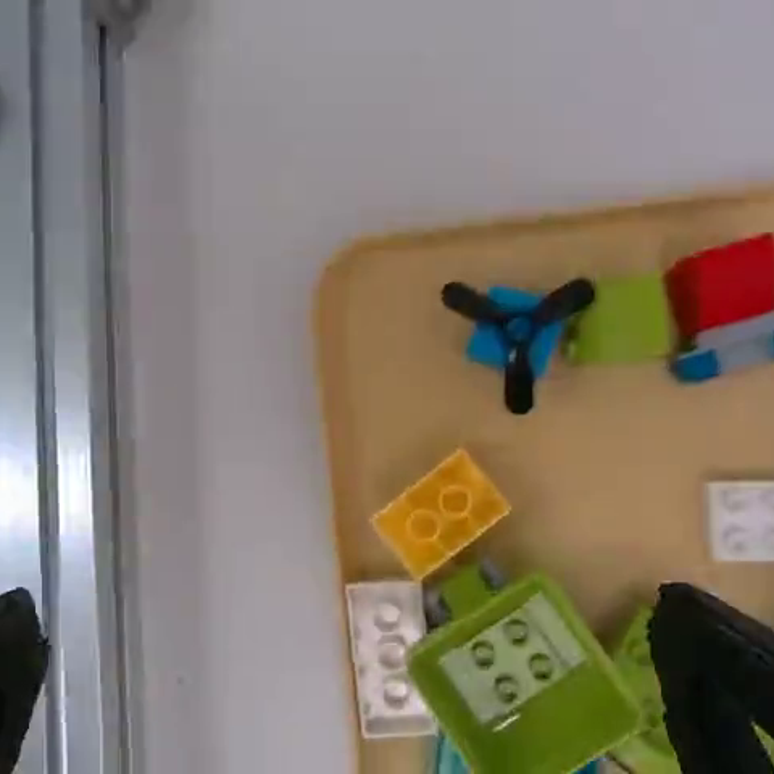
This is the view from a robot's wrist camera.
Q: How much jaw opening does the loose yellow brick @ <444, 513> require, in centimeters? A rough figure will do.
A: My estimate is 3cm.
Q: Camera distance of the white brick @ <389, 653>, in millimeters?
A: 270mm or so.
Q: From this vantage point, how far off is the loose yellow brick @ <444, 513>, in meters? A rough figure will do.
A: Approximately 0.27m.
